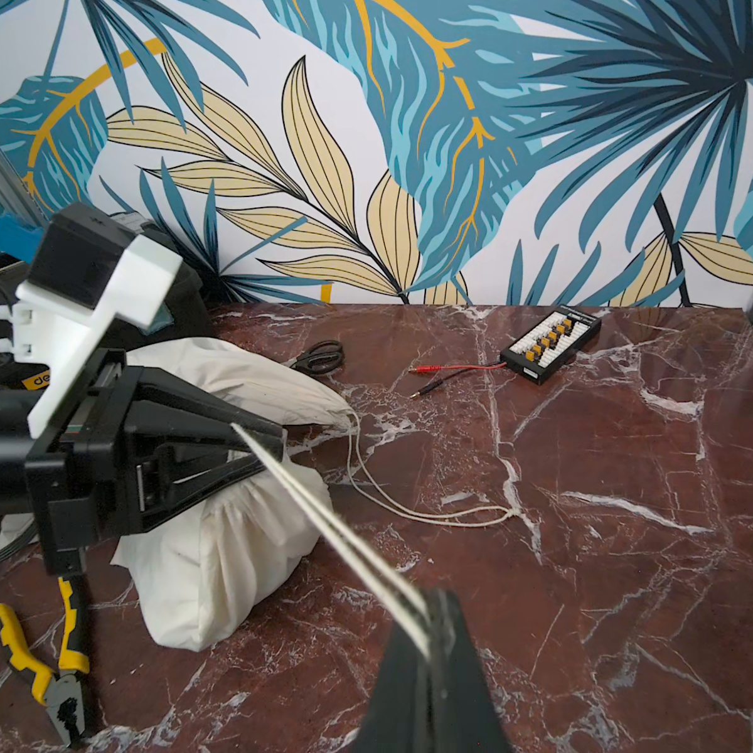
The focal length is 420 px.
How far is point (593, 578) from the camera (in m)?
0.37
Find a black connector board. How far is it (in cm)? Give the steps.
Position in the image: (544, 349)
Edges: (536, 324), (568, 359)
Size in the image = sqrt((568 - 536)^2 + (359 - 324)^2) = 47 px
Real size: about 6.9 cm
Depth = focal length * real size / size in the image = 420 * 6.9 / 47 = 61.7 cm
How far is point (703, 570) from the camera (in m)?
0.36
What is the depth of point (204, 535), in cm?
30.4
